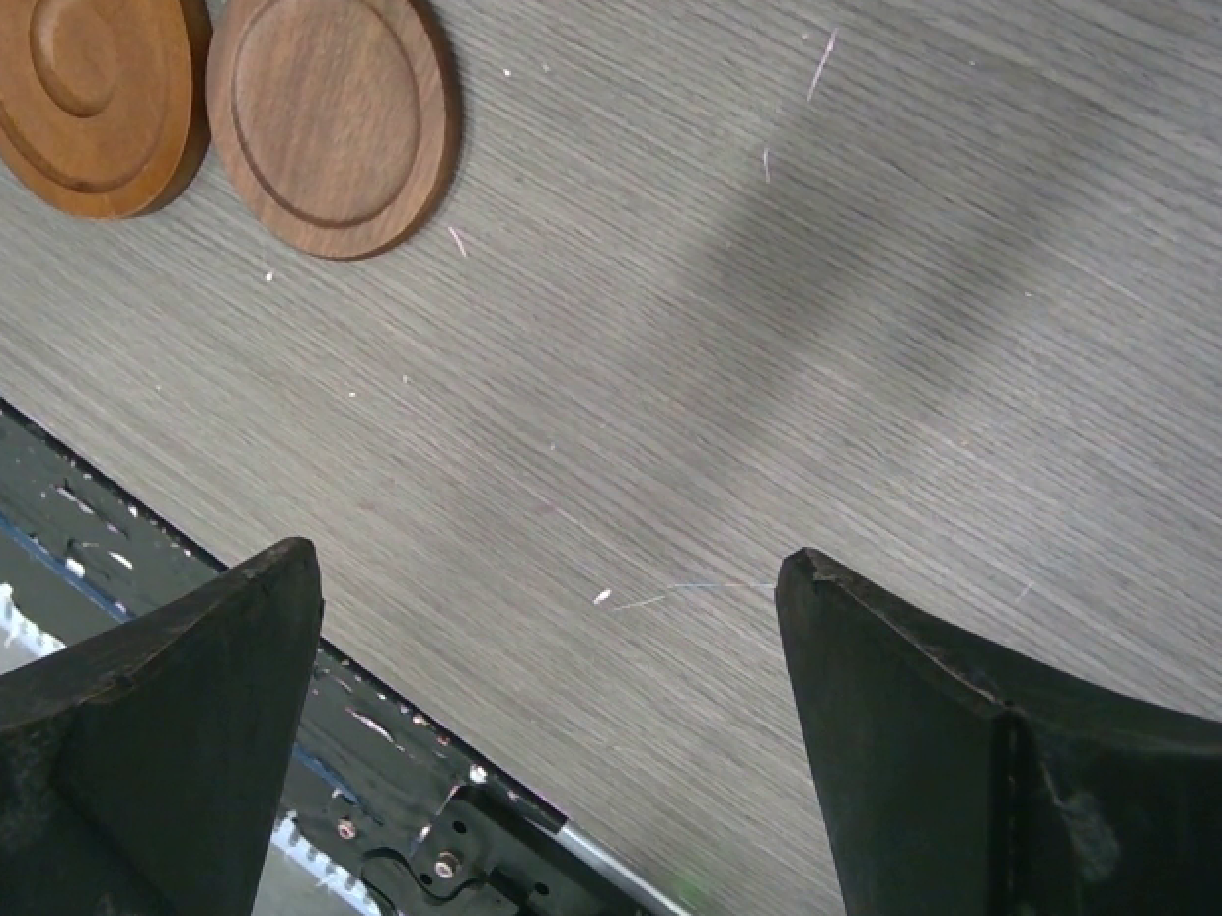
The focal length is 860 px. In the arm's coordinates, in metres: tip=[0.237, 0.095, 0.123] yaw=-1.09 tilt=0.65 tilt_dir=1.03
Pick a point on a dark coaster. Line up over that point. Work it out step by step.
Dark coaster: at (334, 109)
Going straight down, the gripper lands at: (698, 402)
Error right in the picture ~ -0.115 m
Error up in the picture ~ 0.082 m
Picture right, in the arm's axes = (cos(yaw), sin(yaw)) = (cos(-1.09), sin(-1.09)) = (0.462, -0.887)
Picture up, in the arm's axes = (-sin(yaw), cos(yaw)) = (0.887, 0.462)
Move = error right * picture right + error up * picture up = -0.115 * (0.462, -0.887) + 0.082 * (0.887, 0.462) = (0.020, 0.140) m
New position = tip + move = (0.237, 0.095) + (0.020, 0.140) = (0.257, 0.235) m
Length of the move = sqrt(0.020**2 + 0.140**2) = 0.141 m
Lined up to begin with (within 0.02 m)? 0.141 >= 0.02, so no
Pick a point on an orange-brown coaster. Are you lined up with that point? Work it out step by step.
Orange-brown coaster: at (77, 83)
Going straight down, the gripper lands at: (698, 402)
Error right in the picture ~ -0.222 m
Error up in the picture ~ 0.093 m
Picture right, in the arm's axes = (cos(yaw), sin(yaw)) = (cos(-1.09), sin(-1.09)) = (0.462, -0.887)
Picture up, in the arm's axes = (-sin(yaw), cos(yaw)) = (0.887, 0.462)
Move = error right * picture right + error up * picture up = -0.222 * (0.462, -0.887) + 0.093 * (0.887, 0.462) = (-0.020, 0.240) m
New position = tip + move = (0.237, 0.095) + (-0.020, 0.240) = (0.217, 0.335) m
Length of the move = sqrt((-0.020)**2 + 0.240**2) = 0.241 m
Lined up (within 0.02 m)? 0.241 >= 0.02, so no
